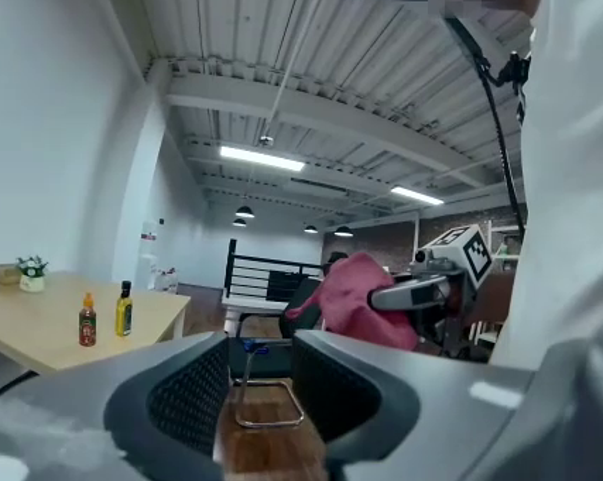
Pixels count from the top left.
- nearer item, the dark cap seen at (x=127, y=287) vs the orange-capped bottle seen at (x=88, y=318): the orange-capped bottle
- point (x=418, y=179) range from camera: 4.198 meters
- point (x=110, y=198) camera distance: 1.326 meters
- range to point (x=93, y=344): 0.439 meters
- lens-to-point (x=144, y=47) distance: 1.178 meters
- real distance the dark cap seen at (x=127, y=287) to point (x=259, y=189): 4.371 meters
- point (x=78, y=75) depth (from camera): 0.657 meters
